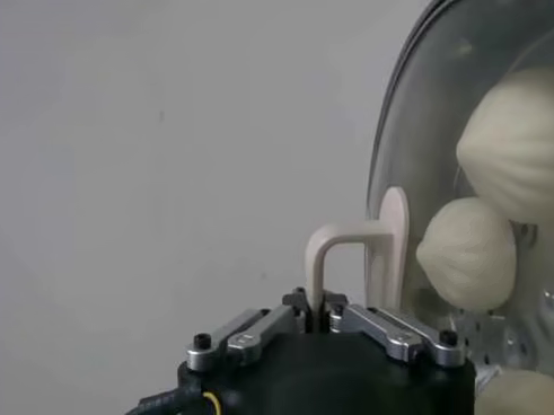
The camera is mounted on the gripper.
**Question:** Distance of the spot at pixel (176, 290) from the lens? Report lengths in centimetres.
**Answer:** about 54.2cm

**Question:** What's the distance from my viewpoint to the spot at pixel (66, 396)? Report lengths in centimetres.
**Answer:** about 57.5cm

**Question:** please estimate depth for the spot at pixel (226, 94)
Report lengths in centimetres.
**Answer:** about 49.6cm

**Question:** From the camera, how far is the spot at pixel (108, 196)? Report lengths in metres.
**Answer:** about 0.524m

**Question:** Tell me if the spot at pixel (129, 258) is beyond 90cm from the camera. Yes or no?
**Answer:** no

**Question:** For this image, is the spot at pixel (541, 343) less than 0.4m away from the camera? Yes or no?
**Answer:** yes

